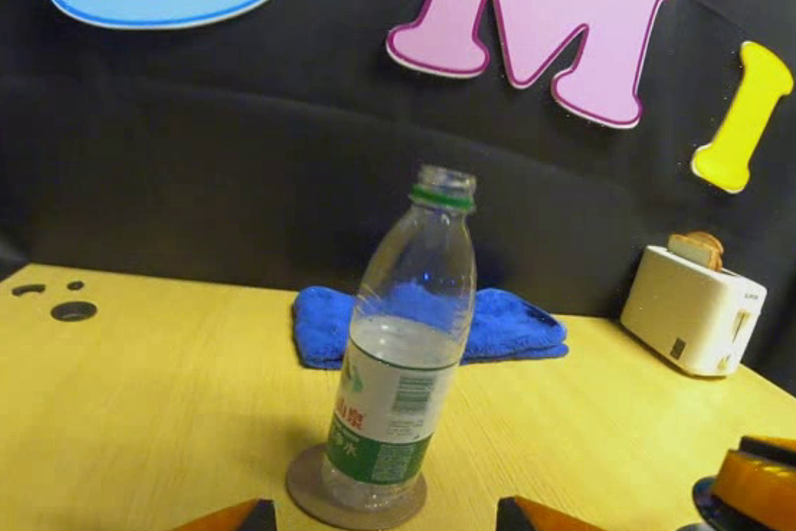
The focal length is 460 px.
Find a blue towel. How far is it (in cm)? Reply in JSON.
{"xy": [514, 333], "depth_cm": 53.3}
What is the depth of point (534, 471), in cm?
33.6
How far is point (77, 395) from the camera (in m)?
0.31
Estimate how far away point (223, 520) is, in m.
0.12
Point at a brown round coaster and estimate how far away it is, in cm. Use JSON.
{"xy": [302, 472], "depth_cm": 29.8}
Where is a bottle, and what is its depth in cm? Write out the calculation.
Pixel: (412, 311)
Opposite edges: (350, 326), (461, 354)
Size in the image = √((461 - 350)² + (354 - 326)²) = 114 px
True size ≈ 5.8 cm
Depth = focal length × true size / size in the image = 460 × 5.8 / 114 = 23.4 cm
